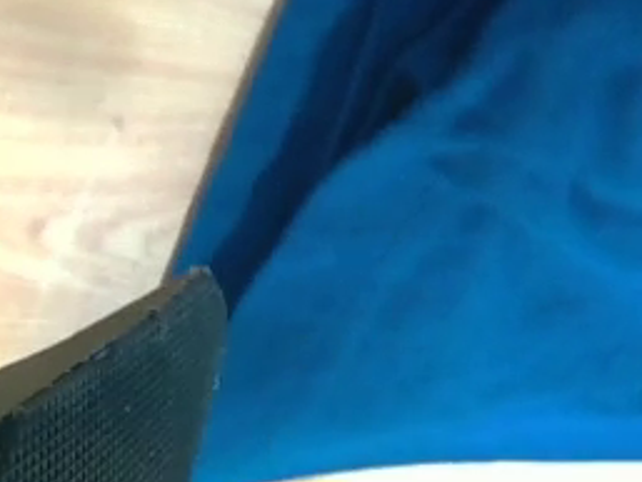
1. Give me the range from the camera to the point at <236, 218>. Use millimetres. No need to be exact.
Approximately 194 mm.
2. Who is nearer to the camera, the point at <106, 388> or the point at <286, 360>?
The point at <106, 388> is in front.
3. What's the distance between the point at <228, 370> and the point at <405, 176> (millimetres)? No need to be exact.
That's roughly 59 mm.
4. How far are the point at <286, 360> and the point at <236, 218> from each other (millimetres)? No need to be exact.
The distance is about 41 mm.
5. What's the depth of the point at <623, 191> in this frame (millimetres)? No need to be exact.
Roughly 209 mm from the viewpoint.
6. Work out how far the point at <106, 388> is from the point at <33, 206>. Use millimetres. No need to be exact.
The distance is about 78 mm.
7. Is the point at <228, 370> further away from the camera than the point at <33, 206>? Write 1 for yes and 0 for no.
1
